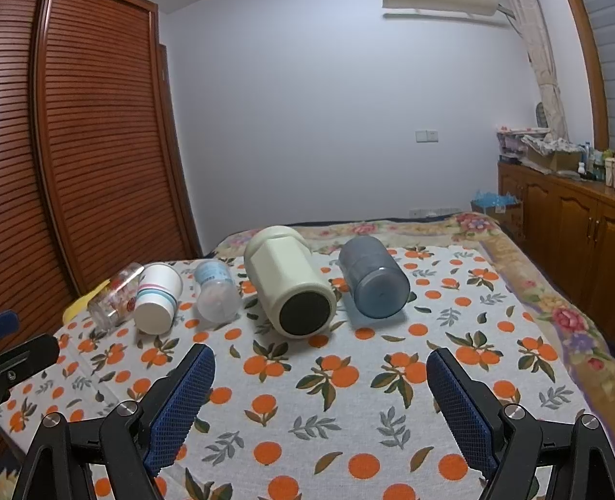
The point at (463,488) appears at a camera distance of 121 mm.
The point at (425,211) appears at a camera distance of 2182 mm.
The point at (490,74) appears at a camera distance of 1674 mm.
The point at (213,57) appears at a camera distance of 1958 mm.
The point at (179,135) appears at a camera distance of 2247 mm.
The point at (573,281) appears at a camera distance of 1069 mm.
